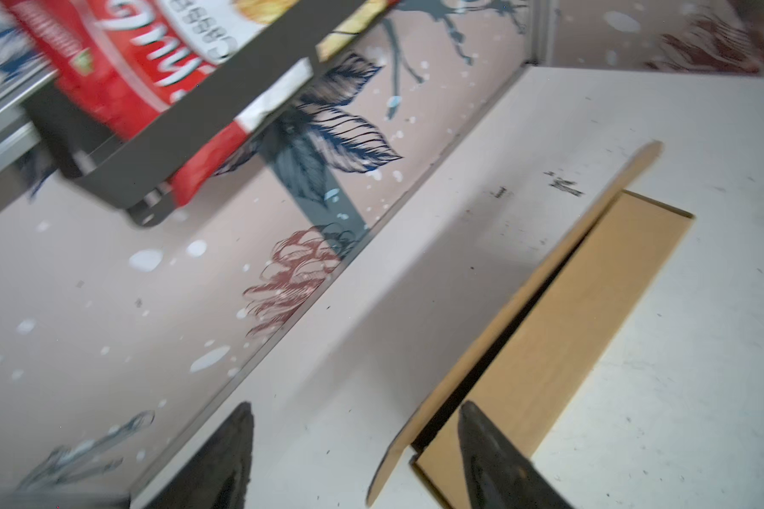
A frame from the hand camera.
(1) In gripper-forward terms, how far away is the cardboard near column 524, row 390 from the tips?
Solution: Around 8.0 centimetres to go.
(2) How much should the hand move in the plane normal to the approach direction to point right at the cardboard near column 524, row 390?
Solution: Move the gripper 12.5 centimetres to the right and 8.9 centimetres down.
